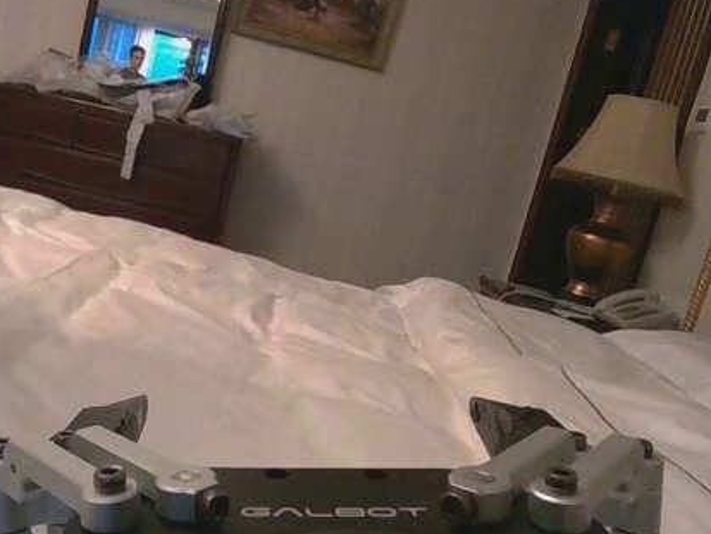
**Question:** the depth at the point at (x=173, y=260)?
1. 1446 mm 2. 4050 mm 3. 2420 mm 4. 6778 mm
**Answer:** 1.

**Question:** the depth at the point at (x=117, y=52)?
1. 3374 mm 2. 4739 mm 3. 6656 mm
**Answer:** 1.

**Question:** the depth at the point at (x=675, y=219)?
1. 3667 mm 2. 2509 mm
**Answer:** 2.

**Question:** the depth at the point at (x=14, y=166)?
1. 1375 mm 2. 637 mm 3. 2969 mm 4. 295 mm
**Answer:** 3.

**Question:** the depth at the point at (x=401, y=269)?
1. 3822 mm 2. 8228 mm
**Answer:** 1.

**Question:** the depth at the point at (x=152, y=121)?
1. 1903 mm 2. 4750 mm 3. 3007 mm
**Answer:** 3.

